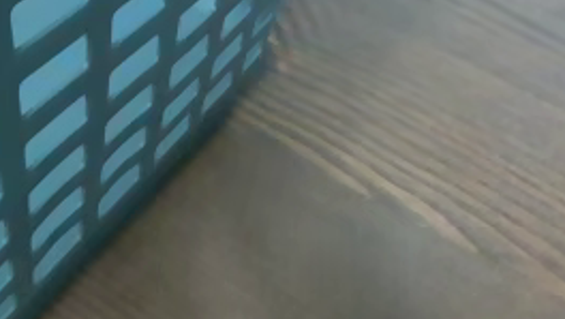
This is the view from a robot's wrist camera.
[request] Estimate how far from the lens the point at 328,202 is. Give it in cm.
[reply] approx. 35.7 centimetres
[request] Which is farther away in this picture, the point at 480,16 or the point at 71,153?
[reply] the point at 480,16
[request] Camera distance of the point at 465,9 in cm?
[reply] approx. 49.1 centimetres
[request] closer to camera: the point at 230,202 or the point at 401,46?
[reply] the point at 230,202
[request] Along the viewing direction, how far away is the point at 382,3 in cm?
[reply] approx. 48.2 centimetres
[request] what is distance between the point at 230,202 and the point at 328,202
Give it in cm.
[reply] approx. 5.1 centimetres
